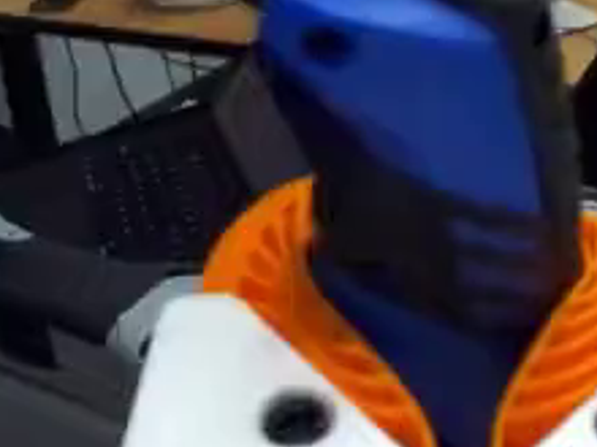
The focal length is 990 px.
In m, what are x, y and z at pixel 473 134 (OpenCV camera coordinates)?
(0.027, -0.014, 0.151)

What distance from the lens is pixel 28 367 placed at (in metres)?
0.46

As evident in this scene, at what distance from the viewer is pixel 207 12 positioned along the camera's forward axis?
1774 millimetres

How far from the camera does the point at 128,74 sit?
3076 mm

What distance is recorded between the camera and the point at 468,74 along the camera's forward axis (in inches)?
5.77

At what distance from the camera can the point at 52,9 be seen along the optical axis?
6.110ft

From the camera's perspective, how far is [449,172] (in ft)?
0.51

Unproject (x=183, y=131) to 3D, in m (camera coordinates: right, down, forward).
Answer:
(-0.111, -0.092, 0.999)

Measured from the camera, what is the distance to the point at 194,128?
3.289ft

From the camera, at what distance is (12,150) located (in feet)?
6.78

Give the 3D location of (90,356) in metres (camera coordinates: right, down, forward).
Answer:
(-0.081, 0.052, 0.418)

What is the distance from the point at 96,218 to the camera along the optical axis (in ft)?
2.96
